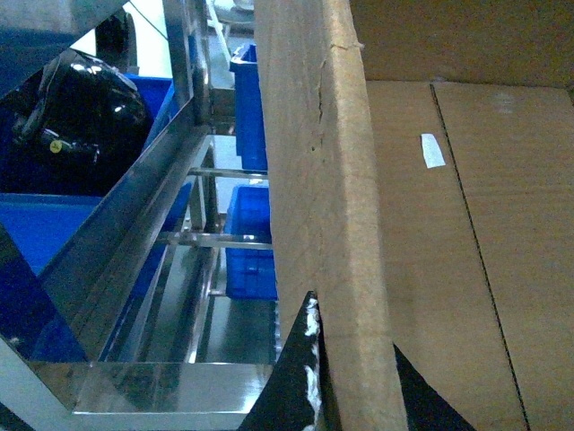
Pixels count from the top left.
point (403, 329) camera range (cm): 25
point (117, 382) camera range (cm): 28
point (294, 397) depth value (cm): 6
